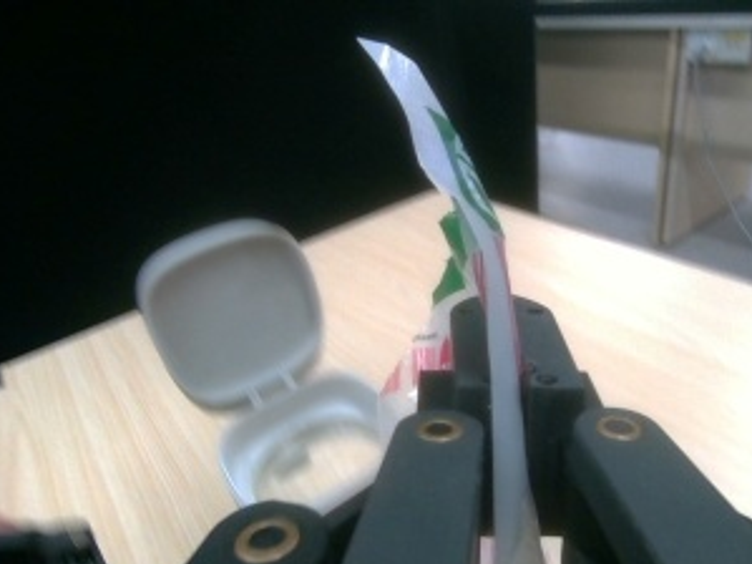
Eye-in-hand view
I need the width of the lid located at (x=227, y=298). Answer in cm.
Roughly 7 cm

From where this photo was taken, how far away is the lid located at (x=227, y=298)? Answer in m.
Roughly 0.24 m

